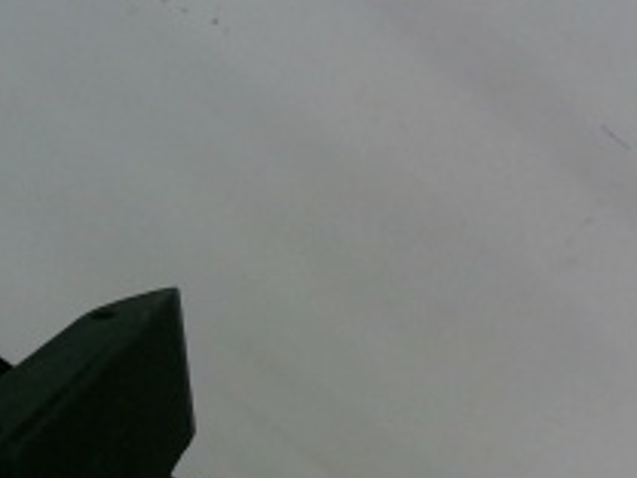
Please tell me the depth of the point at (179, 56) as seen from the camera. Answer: 319 mm
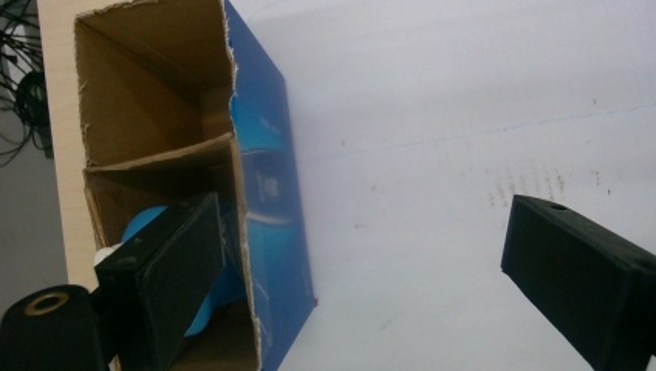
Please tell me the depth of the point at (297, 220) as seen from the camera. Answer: 325 mm
